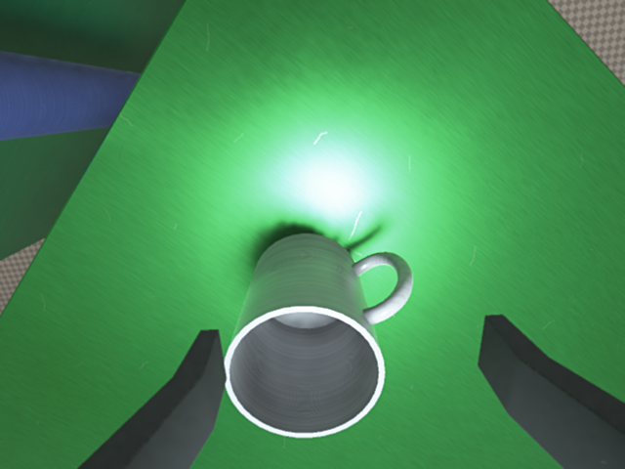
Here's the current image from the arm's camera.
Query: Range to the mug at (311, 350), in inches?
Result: 11.7
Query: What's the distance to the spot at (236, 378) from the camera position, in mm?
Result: 222
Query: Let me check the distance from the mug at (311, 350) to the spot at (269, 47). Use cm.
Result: 22.8
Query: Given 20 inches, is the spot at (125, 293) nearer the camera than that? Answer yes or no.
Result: Yes
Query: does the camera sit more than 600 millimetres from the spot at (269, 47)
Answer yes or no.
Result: No
